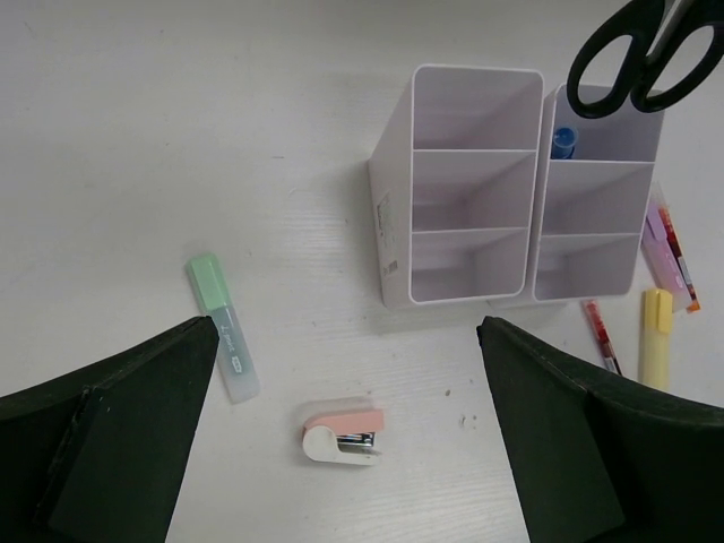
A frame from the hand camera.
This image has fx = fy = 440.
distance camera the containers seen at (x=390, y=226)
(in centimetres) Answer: Looks like 34.3 centimetres.
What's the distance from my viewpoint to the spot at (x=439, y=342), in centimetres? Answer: Somewhere near 39.2 centimetres.
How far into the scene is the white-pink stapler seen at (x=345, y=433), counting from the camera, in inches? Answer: Estimated at 13.3 inches.
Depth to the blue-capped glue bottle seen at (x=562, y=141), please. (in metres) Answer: Depth: 0.311 metres.
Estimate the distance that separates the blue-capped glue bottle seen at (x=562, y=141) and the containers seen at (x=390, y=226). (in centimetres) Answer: Around 13.6 centimetres.
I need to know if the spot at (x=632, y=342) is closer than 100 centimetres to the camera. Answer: yes
